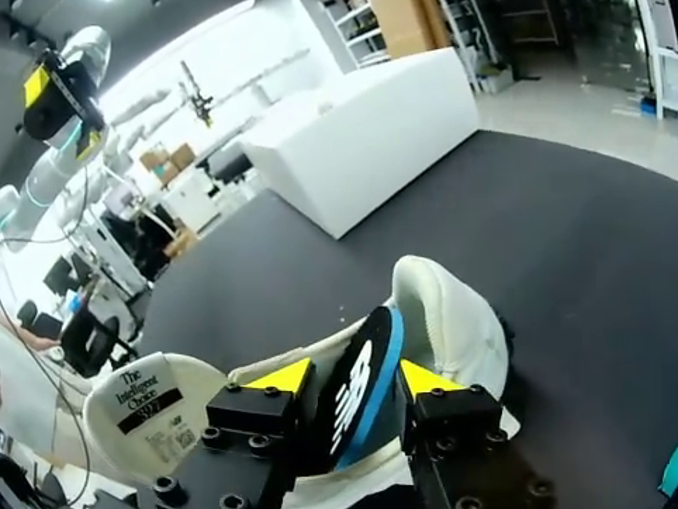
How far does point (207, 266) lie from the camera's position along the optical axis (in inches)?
20.89

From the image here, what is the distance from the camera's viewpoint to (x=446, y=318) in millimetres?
97

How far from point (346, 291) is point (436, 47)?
127.70 inches

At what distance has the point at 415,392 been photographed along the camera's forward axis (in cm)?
8.2

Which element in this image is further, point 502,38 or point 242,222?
point 502,38

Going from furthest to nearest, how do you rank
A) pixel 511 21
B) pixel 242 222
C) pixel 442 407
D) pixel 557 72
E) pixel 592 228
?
pixel 511 21, pixel 557 72, pixel 242 222, pixel 592 228, pixel 442 407

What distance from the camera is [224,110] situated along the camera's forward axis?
3551mm

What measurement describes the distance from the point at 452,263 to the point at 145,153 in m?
4.331

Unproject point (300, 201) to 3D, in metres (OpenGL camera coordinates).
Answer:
(-0.055, 0.075, -0.416)

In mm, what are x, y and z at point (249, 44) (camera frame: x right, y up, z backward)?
(-1385, 3135, -3511)

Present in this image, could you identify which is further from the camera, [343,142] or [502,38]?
[502,38]

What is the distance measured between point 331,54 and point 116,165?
385.1 centimetres

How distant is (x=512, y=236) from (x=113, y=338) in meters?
2.210

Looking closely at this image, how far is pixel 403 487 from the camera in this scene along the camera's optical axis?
14.1 centimetres

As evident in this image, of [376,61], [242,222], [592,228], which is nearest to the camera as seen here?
[592,228]

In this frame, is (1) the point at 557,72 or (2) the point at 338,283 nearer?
(2) the point at 338,283

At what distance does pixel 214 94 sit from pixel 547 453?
4.721 metres

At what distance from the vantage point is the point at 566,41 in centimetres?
233.0

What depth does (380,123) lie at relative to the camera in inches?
13.11

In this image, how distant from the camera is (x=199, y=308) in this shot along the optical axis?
43.0 centimetres

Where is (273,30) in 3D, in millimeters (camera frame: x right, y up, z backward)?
(-1056, 3426, -3544)

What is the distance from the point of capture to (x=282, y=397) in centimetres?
8.3

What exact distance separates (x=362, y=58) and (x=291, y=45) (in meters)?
1.134
